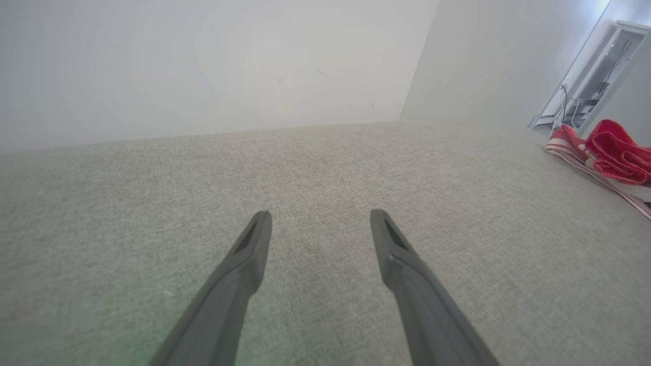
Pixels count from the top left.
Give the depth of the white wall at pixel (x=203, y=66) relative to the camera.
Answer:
0.37 metres
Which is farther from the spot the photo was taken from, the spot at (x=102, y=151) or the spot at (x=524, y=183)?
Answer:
The spot at (x=524, y=183)
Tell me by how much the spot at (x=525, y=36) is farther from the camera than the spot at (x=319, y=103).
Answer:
0.29 metres
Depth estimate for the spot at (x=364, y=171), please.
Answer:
0.21 metres
